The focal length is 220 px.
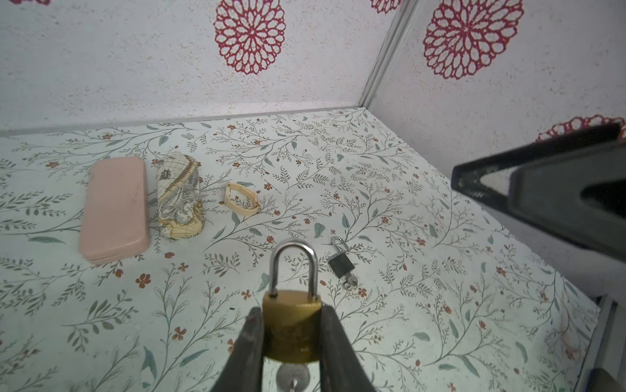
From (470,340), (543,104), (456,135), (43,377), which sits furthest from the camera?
(456,135)

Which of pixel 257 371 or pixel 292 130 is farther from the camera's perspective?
pixel 292 130

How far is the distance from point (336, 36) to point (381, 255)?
55.6cm

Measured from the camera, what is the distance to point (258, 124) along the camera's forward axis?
561mm

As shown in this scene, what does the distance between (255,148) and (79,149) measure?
30.9cm

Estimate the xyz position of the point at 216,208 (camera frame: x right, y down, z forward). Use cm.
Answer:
(-13.2, 2.4, 37.0)

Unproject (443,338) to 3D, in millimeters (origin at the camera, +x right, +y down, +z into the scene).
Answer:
(216, 195, 317)

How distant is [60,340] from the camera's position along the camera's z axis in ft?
0.737

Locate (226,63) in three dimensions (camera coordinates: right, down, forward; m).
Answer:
(-0.160, -0.288, 0.517)

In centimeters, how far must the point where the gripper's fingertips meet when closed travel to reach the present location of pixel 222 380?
4.1

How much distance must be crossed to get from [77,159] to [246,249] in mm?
325

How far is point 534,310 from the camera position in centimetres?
38.4

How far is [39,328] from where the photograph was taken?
22.7cm

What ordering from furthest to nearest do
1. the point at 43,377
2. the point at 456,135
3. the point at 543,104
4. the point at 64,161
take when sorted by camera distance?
1. the point at 456,135
2. the point at 543,104
3. the point at 64,161
4. the point at 43,377

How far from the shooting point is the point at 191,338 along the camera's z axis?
9.90 inches

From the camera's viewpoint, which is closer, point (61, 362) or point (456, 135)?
point (61, 362)

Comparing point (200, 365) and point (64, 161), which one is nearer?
point (200, 365)

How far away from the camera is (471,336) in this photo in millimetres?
328

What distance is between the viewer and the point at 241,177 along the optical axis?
430mm

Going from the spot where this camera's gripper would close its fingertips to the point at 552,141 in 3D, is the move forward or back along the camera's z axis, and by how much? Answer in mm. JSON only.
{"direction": "forward", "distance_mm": 29}

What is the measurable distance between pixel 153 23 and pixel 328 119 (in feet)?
1.481

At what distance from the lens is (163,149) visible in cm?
43.1

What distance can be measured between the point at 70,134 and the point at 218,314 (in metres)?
0.422

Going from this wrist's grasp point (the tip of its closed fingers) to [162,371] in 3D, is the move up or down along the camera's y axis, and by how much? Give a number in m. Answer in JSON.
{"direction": "down", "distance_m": 0.122}

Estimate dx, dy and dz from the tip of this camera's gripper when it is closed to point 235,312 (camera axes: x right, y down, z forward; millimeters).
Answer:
(-74, 90, 184)

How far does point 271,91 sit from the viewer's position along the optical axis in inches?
24.56

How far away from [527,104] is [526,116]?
0.083 ft
